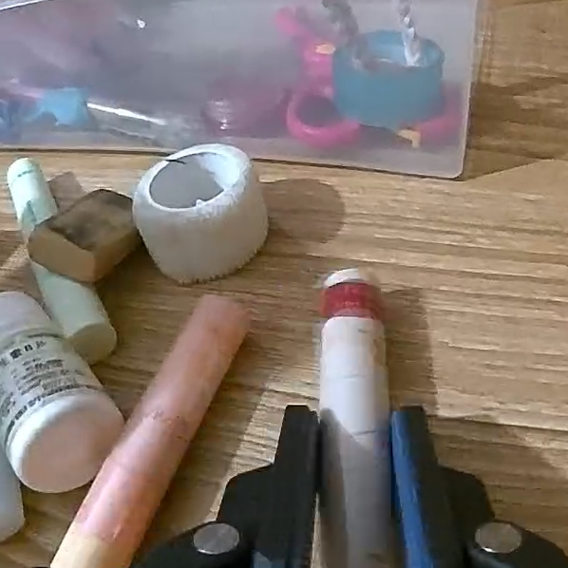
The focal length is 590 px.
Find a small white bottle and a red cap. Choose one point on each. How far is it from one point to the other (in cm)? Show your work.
Small white bottle: at (39, 393), depth ≈ 11.2 cm
Red cap: at (352, 299), depth ≈ 14.2 cm
Gap in the image plane ≈ 7.0 cm
Depth gap = 14.2 - 11.2 = 3.0 cm
Distance = sqrt(gap in the image plane^2 + depth gap^2) = sqrt(7.0^2 + 3.0^2) = 7.6 cm
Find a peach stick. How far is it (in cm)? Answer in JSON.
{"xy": [160, 429], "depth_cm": 12.3}
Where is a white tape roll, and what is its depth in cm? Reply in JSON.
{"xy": [198, 213], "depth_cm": 15.4}
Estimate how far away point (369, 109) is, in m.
0.177
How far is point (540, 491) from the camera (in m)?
0.119
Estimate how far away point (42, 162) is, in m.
0.227
